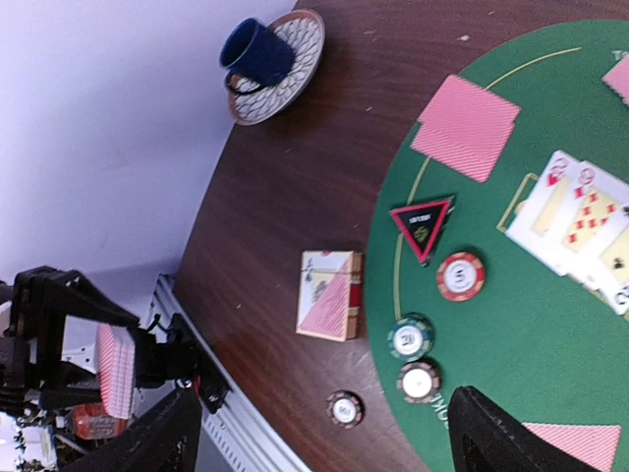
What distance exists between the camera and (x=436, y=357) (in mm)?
272

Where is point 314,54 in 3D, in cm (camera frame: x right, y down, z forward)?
(-0.8, -26.1, 44.0)

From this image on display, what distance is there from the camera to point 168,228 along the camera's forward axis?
622 mm

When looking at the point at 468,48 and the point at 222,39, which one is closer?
the point at 468,48

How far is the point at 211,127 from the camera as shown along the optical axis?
58.6cm

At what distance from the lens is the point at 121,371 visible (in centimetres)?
18.9

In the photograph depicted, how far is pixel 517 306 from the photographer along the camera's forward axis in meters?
0.236

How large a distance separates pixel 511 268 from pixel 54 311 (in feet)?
1.176

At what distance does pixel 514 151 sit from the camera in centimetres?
25.6

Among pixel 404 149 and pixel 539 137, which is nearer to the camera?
pixel 539 137

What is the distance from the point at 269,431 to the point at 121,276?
43.0cm

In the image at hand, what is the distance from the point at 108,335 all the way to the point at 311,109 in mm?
367

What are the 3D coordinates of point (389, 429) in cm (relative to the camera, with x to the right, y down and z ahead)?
(7.0, 19.3, 28.6)

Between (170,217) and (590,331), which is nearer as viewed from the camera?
(590,331)

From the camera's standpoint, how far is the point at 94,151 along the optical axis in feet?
1.531

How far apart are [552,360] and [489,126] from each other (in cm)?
21.3

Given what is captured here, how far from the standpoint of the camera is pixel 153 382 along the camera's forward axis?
42.1cm

